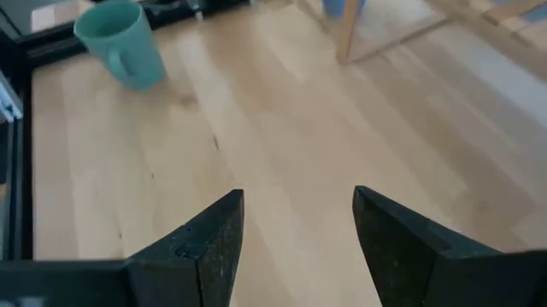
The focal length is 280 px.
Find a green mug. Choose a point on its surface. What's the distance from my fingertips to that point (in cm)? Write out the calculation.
Where the fingertips would meet: at (300, 201), depth ~ 10.9 cm
Green mug: at (120, 41), depth ~ 34.4 cm
Ahead = object depth - fingertip depth = 34.4 - 10.9 = 23.5 cm
Right of the fingertips ~ -20.1 cm
Down from the fingertips ~ -16.0 cm
Distance = sqrt(ahead**2 + right**2 + down**2) = sqrt(23.5**2 + (-20.1)**2 + (-16.0)**2) = 34.8 cm
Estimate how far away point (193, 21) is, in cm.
50.6
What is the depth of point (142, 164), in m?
0.354
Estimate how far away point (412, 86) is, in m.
0.393
